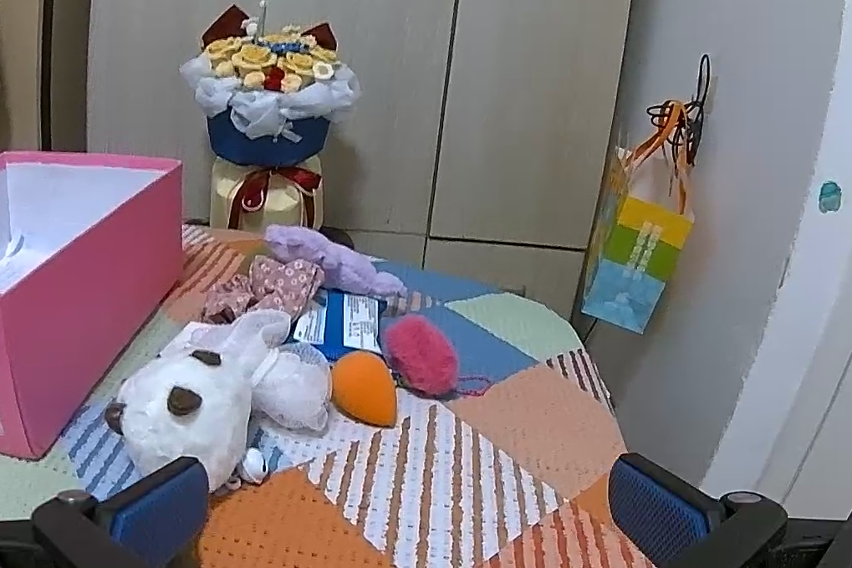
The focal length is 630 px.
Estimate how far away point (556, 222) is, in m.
1.266
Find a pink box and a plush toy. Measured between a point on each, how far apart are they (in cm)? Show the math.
Pink box: pixel (10, 241), depth: about 54.5 cm
Plush toy: pixel (349, 271), depth: about 50.5 cm
Gap in the image plane: about 36.2 cm
Depth gap = 54.5 - 50.5 = 4.0 cm
Total distance = sqrt(gap in the image plane^2 + depth gap^2) = sqrt(36.2^2 + 4.0^2) = 36.4 cm
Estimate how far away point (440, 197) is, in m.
1.222
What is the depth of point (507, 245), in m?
1.279
